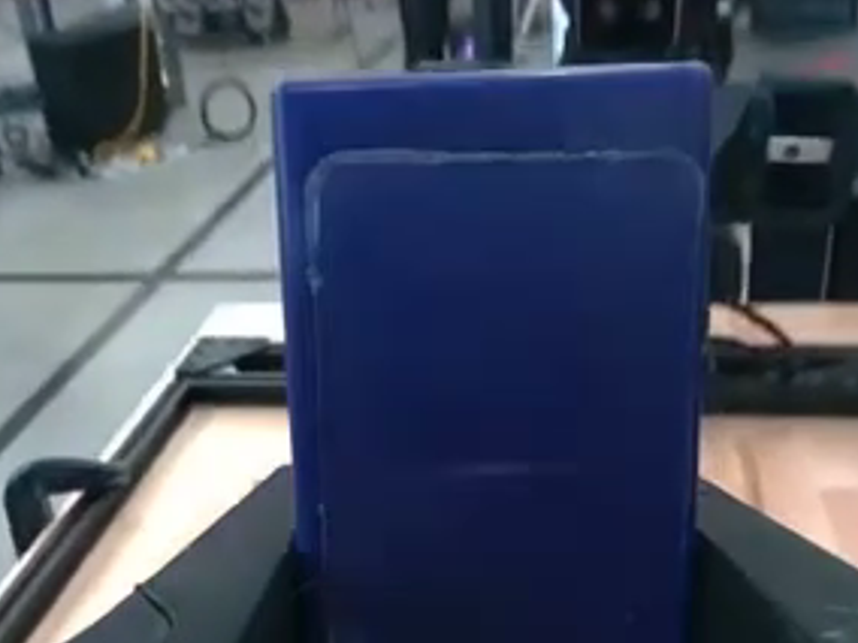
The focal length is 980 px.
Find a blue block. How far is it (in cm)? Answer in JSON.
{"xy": [487, 191], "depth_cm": 7.8}
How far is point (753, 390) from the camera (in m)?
0.68
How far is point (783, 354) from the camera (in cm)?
71.3
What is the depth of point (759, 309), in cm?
81.9
